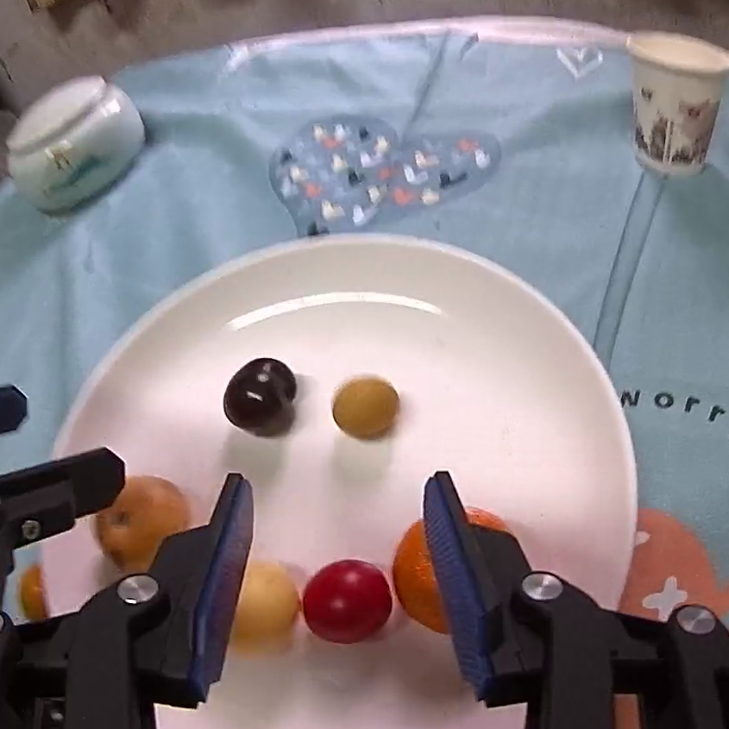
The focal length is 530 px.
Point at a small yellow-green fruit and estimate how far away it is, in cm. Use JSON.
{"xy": [366, 405], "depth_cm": 22.0}
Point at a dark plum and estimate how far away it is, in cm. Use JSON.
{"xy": [260, 396], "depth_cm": 22.8}
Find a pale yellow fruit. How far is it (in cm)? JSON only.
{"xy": [267, 606], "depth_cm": 17.9}
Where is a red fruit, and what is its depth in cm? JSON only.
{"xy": [348, 600], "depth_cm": 17.0}
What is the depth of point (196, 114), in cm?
44.7
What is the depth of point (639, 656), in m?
0.063
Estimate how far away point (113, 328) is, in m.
0.320
